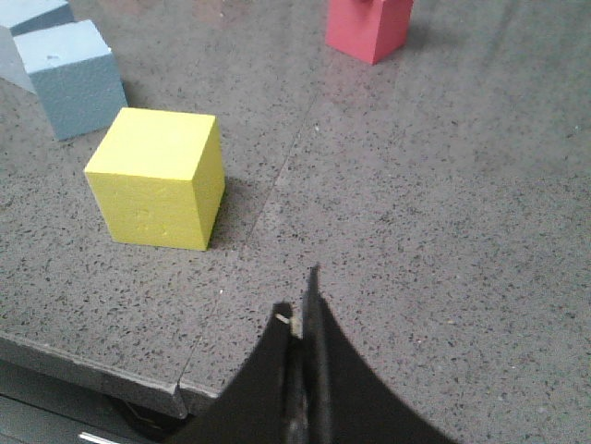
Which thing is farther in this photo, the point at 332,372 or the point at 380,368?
the point at 380,368

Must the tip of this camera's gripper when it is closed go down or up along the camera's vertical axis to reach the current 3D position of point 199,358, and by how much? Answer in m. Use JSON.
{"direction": "down", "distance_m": 0.046}

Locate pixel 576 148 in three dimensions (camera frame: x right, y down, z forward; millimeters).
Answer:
(231, -51, 373)

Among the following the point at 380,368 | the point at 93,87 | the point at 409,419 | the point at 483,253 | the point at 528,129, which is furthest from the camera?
the point at 528,129

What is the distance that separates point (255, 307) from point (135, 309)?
0.07m

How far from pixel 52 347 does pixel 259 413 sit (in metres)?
0.22

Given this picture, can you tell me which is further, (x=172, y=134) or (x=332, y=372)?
(x=172, y=134)

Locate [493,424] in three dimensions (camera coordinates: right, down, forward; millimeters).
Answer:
(98, 104, 224)

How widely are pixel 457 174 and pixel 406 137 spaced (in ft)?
0.18

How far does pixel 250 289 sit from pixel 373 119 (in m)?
0.20

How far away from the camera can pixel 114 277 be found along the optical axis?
10.90 inches

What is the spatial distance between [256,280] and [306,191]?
0.09 metres

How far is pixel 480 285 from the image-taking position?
0.28 m

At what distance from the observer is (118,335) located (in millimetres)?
251

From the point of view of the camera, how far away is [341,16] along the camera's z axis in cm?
44.5

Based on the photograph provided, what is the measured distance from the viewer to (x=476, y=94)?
1.389ft

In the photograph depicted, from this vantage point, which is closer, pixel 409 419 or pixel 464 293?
pixel 409 419

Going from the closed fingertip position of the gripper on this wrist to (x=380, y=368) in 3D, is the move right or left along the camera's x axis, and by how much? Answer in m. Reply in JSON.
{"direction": "right", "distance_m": 0.044}

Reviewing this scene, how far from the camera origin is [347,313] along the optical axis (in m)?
0.26

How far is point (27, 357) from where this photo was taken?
0.26 m

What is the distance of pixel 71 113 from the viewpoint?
0.35 metres

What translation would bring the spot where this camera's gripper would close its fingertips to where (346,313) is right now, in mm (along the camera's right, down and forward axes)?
(28, 27, 147)

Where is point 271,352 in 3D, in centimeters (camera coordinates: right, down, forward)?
(-0.4, 2.7, 8.8)

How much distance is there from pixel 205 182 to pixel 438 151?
195 millimetres

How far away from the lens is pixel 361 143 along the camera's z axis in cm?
37.0

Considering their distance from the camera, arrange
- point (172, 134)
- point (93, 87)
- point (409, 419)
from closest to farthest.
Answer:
1. point (409, 419)
2. point (172, 134)
3. point (93, 87)

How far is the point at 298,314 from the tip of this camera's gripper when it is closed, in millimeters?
131
